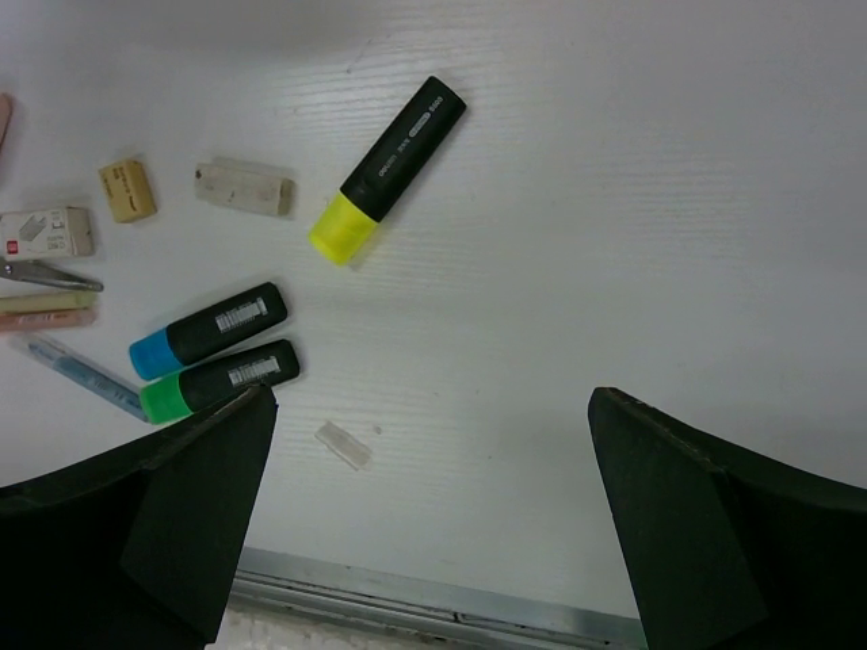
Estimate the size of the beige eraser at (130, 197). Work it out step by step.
True size ≈ 3.4 cm
Edge pixels: (118, 161), (137, 218)
Apparent size = sqrt((137 - 118)^2 + (218 - 161)^2) = 60 px
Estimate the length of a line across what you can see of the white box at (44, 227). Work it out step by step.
True size ≈ 2.9 cm
Edge pixels: (43, 210), (47, 257)
Apparent size = sqrt((47 - 43)^2 + (257 - 210)^2) = 47 px
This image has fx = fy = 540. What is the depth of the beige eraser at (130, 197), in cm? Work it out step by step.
Depth = focal length * true size / apparent size = 540 * 3.4 / 60 = 30.6 cm
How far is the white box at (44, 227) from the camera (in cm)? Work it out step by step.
Depth = focal length * true size / apparent size = 540 * 2.9 / 47 = 33.3 cm
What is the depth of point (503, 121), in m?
0.261
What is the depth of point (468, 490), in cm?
30.0
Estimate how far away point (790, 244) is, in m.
0.239
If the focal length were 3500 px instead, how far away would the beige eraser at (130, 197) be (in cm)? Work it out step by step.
Depth = focal length * true size / apparent size = 3500 * 3.4 / 60 = 198.3 cm
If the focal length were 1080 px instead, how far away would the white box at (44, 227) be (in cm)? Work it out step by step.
Depth = focal length * true size / apparent size = 1080 * 2.9 / 47 = 66.6 cm
